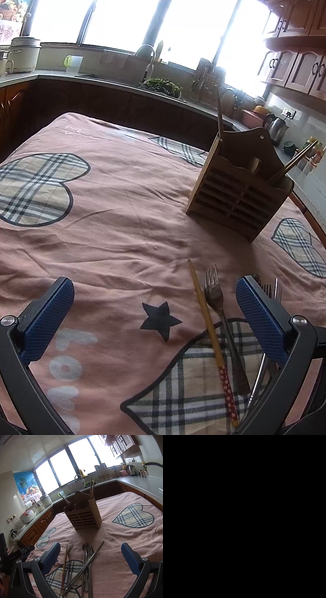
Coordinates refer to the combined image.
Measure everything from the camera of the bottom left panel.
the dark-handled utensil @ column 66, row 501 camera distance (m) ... 0.409
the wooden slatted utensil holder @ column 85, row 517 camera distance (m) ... 0.347
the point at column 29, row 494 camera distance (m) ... 1.826
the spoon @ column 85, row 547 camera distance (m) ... 0.270
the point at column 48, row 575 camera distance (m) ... 0.220
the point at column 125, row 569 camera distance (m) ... 0.139
